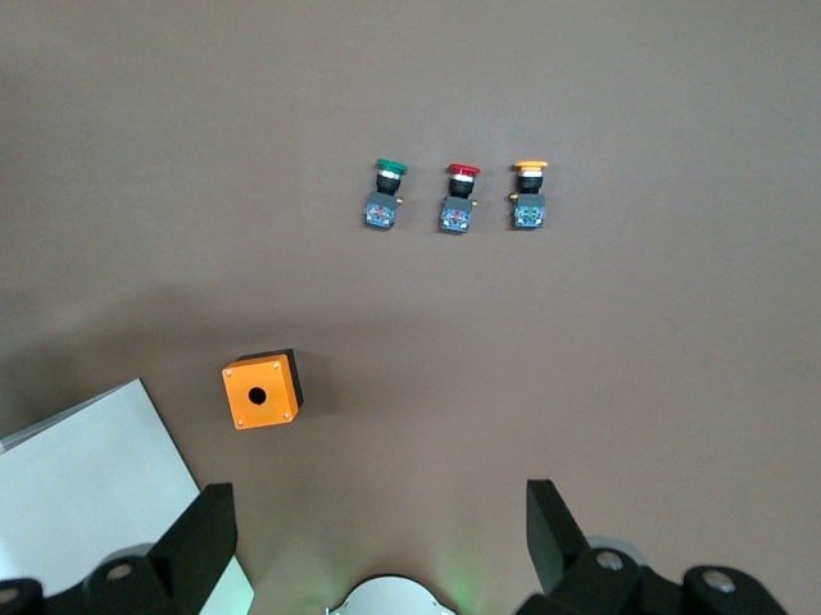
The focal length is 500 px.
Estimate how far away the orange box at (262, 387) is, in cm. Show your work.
True span ≈ 9.1 cm
Endpoints: (256, 353), (270, 425)
Span in pixels = √((270 - 256)² + (425 - 353)²) = 73 px
Distance = focal length · true span / span in pixels = 500 · 9.1 / 73 = 62.3 cm
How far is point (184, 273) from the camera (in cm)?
63.8
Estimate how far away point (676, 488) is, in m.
0.68
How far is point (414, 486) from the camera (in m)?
0.69
